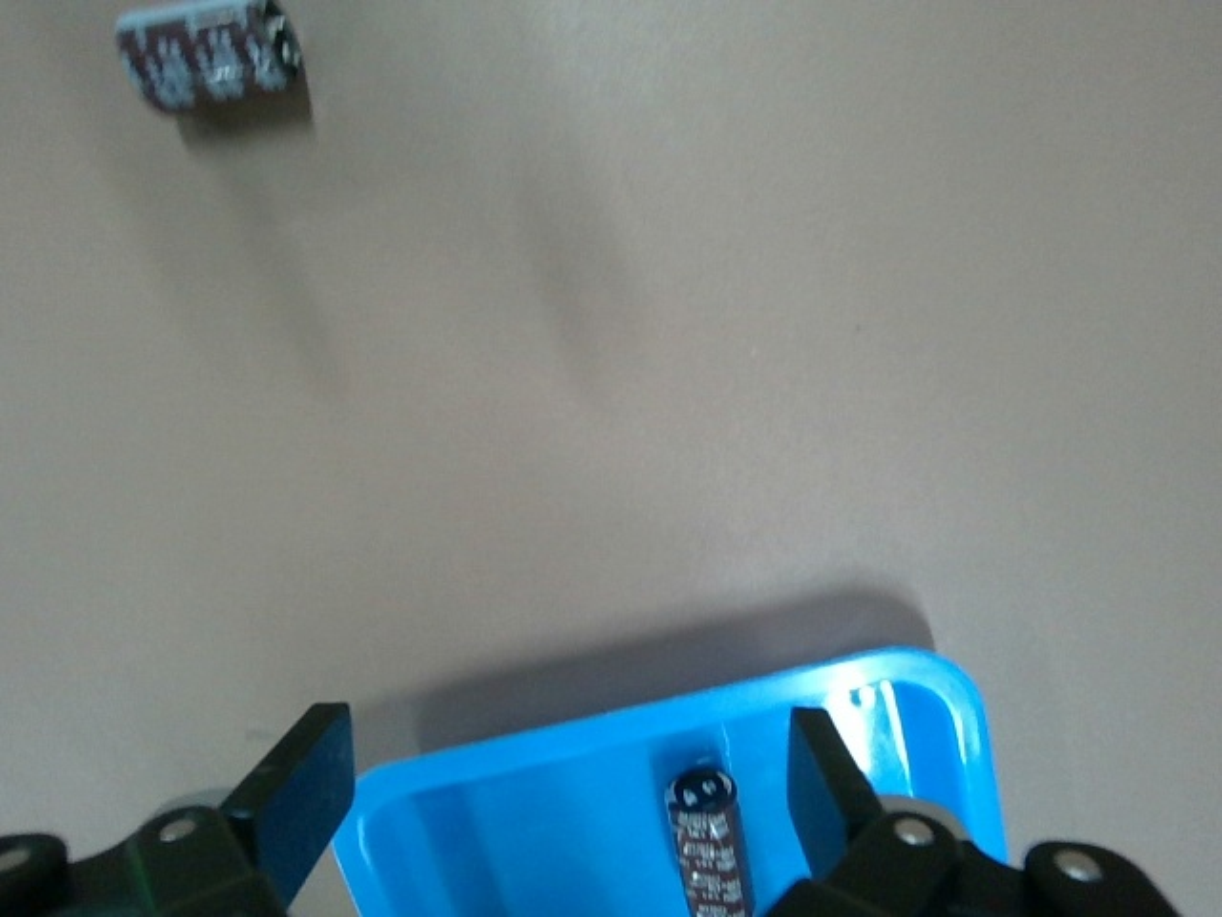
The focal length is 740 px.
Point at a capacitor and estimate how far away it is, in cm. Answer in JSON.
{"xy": [707, 845], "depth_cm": 29.5}
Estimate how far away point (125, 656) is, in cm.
30.9
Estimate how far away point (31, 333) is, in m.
0.276
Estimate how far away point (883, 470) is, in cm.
28.9
